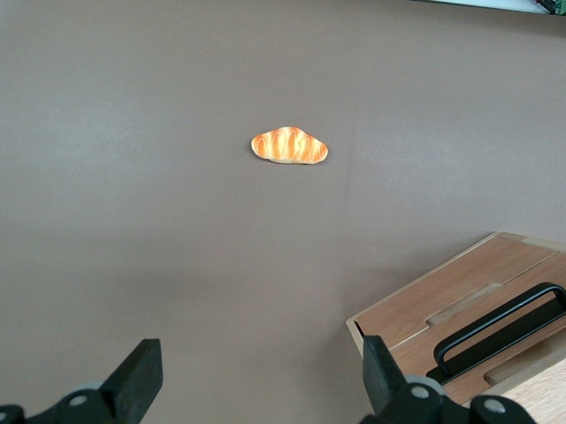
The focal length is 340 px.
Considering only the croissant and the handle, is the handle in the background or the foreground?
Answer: the foreground
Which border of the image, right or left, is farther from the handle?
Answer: left
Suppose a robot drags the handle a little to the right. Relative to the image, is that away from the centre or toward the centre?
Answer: away from the centre
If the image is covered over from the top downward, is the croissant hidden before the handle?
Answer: yes
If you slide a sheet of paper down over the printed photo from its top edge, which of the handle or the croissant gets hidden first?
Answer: the croissant
